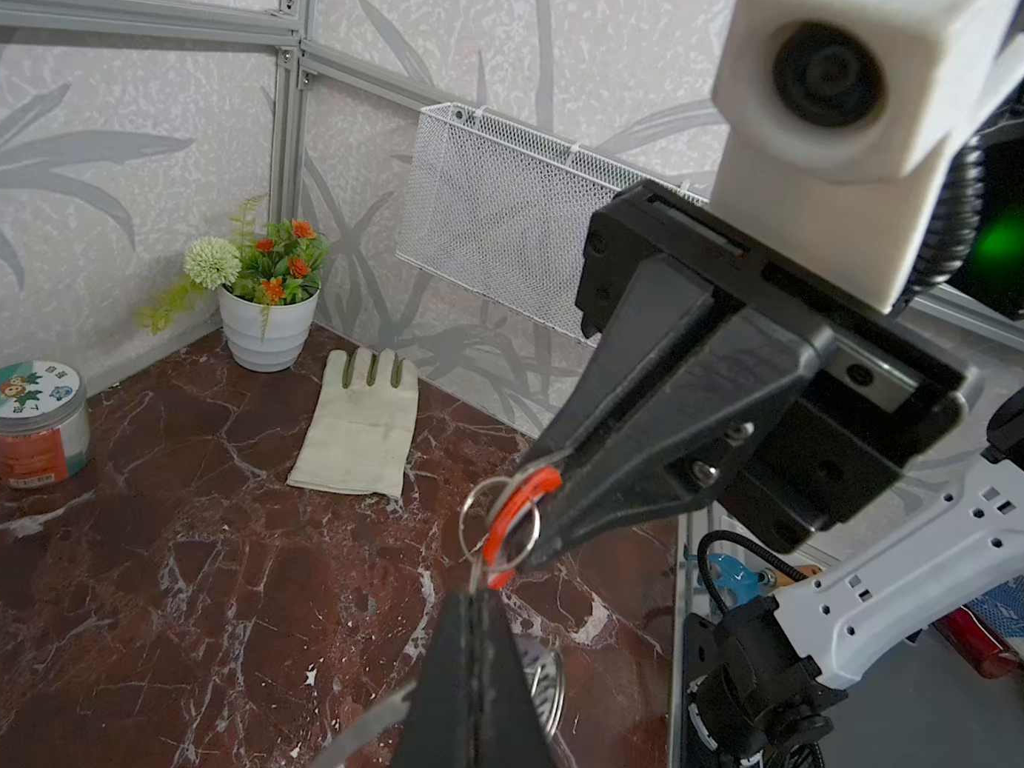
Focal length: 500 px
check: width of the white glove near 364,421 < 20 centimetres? yes
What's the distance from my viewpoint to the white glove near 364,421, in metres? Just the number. 0.661
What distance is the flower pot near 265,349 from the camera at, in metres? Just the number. 0.663
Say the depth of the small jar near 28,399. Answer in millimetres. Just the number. 459
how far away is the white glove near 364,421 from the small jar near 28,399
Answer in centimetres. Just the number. 33.8
